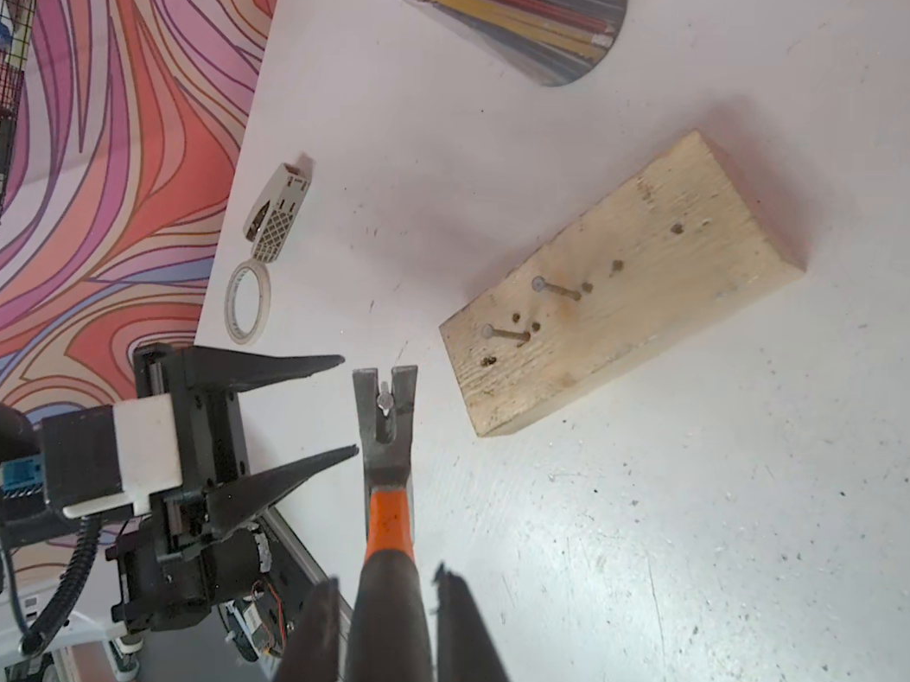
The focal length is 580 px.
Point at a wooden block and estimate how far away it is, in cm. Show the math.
Pixel: (667, 256)
Edge pixels: (469, 410), (745, 203)
Apparent size = √((745 - 469)² + (410 - 203)²) = 345 px
Actual size ≈ 19.9 cm
Depth = focal length × actual size / apparent size = 580 × 19.9 / 345 = 33.5 cm
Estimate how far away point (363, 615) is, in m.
0.083
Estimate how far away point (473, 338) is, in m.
0.400
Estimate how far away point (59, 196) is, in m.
0.668
